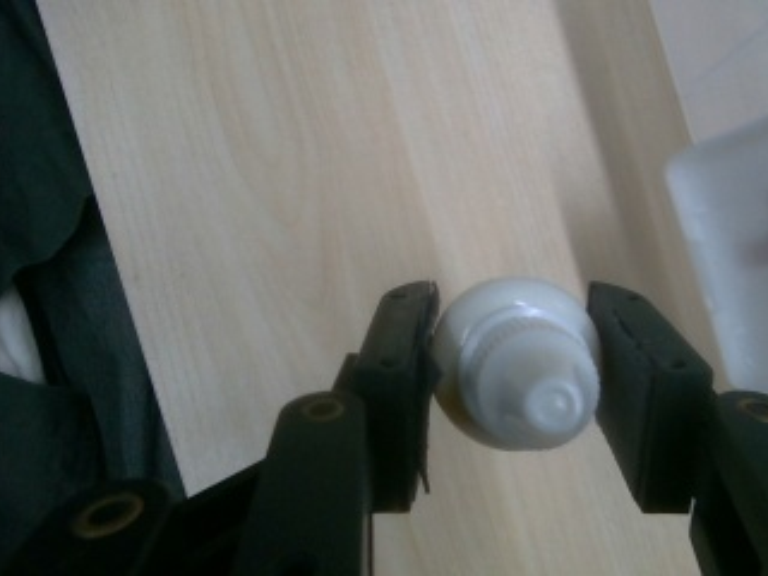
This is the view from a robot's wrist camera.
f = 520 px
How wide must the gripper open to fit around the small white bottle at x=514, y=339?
2.6 centimeters.

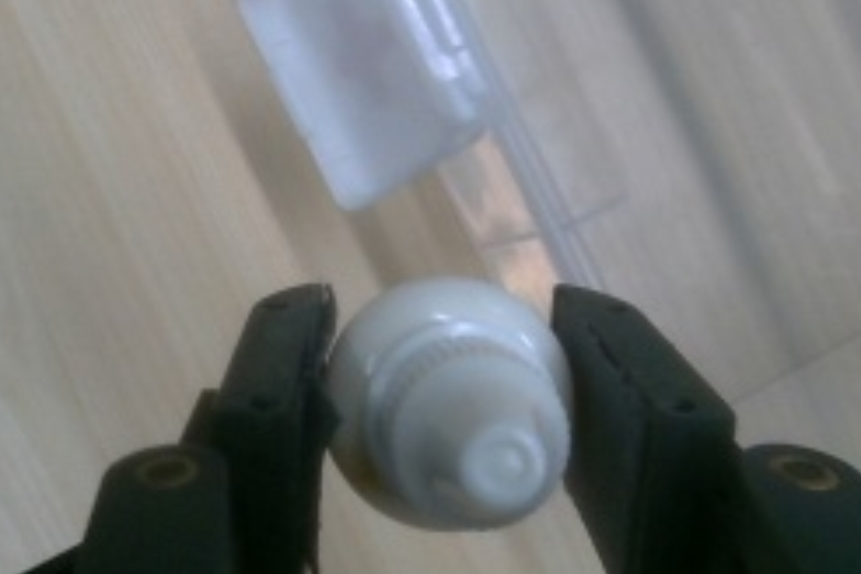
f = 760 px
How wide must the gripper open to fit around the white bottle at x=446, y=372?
2.6 centimeters.

